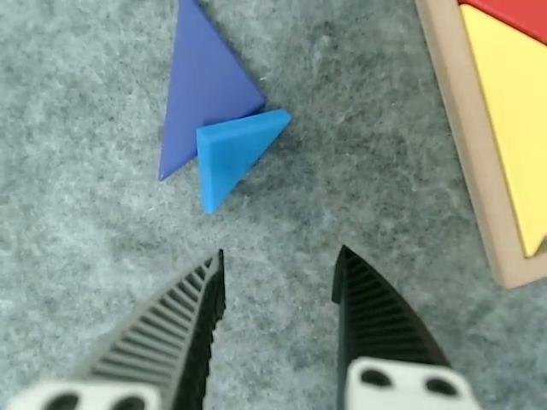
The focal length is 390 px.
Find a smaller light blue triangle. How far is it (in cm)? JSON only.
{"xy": [232, 154], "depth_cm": 13.7}
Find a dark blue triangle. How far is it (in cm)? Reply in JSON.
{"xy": [201, 94], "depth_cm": 13.8}
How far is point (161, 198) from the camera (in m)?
0.154
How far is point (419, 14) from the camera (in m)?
0.141
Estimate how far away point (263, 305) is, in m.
0.161
